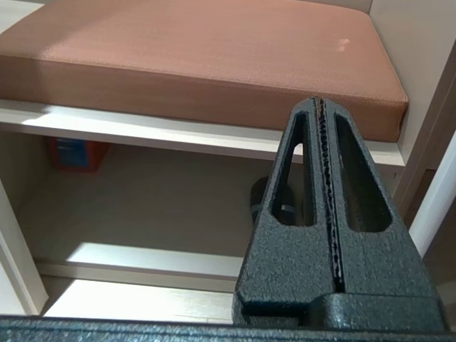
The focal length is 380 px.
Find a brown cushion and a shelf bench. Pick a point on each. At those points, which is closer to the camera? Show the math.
Brown cushion: at (184, 39), depth ≈ 67.3 cm
Shelf bench: at (136, 133), depth ≈ 59.8 cm
Depths: 59.8 < 67.3
Closer: shelf bench
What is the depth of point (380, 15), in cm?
84.7
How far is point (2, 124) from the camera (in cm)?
58.0
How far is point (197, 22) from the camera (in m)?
0.737
